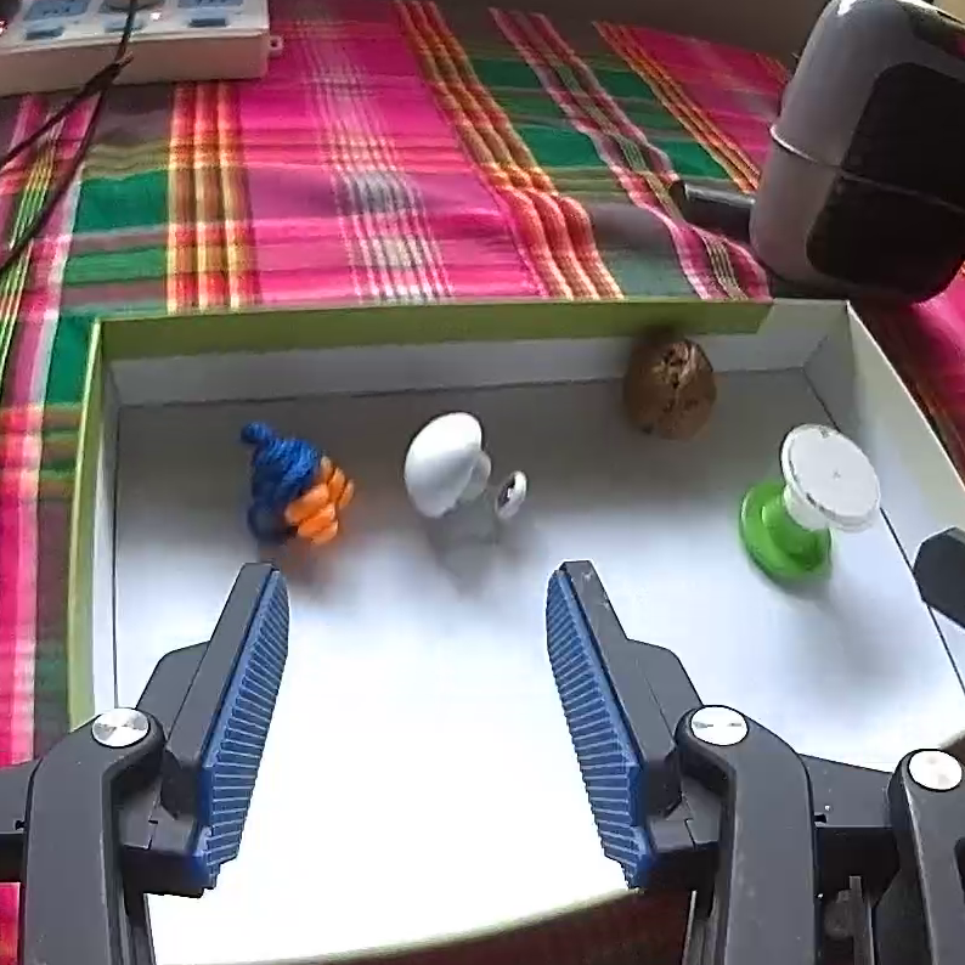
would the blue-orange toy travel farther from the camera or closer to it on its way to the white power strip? Farther
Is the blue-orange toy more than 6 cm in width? No
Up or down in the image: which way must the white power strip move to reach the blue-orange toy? Down
